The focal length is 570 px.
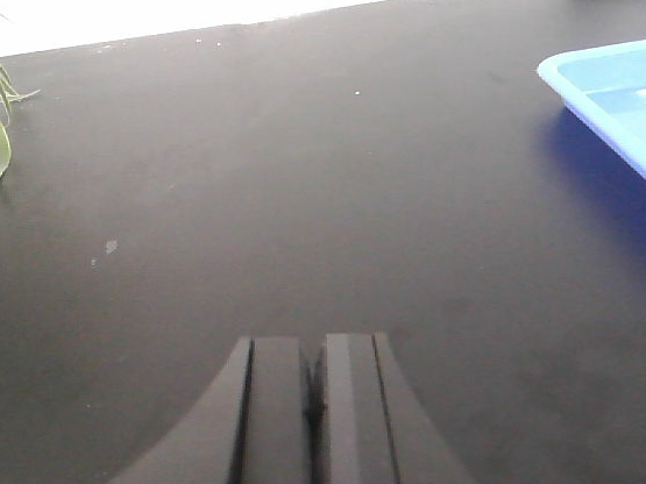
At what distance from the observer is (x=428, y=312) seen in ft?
0.96

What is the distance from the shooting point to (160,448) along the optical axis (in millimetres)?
79

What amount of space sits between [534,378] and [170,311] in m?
0.19

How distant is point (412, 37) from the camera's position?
61.9 cm

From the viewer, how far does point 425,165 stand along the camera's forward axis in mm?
408

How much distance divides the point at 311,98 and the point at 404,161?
0.15 m

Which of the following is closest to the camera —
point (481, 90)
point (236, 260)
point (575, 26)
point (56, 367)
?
point (56, 367)

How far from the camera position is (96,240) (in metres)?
0.39

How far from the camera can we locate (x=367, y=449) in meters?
0.08

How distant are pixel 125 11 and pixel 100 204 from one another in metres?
0.45

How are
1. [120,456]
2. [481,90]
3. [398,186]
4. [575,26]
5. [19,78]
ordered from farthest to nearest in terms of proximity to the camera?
[19,78] > [575,26] > [481,90] > [398,186] > [120,456]

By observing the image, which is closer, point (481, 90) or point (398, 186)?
point (398, 186)

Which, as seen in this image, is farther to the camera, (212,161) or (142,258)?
(212,161)

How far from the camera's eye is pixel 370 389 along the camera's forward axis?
0.307ft

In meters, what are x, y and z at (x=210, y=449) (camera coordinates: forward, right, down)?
(0.078, -0.015, 0.028)

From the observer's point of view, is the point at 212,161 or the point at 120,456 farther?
the point at 212,161

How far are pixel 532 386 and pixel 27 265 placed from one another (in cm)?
31.2

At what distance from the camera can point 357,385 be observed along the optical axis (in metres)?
0.09

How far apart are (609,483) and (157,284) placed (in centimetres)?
24.8

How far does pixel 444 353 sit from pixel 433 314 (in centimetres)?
2.6

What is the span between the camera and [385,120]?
1.550 ft

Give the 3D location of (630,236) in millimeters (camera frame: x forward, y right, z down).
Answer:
(319, 168, -3)

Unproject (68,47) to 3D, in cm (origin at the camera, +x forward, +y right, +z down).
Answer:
(76.4, -34.2, -26.2)
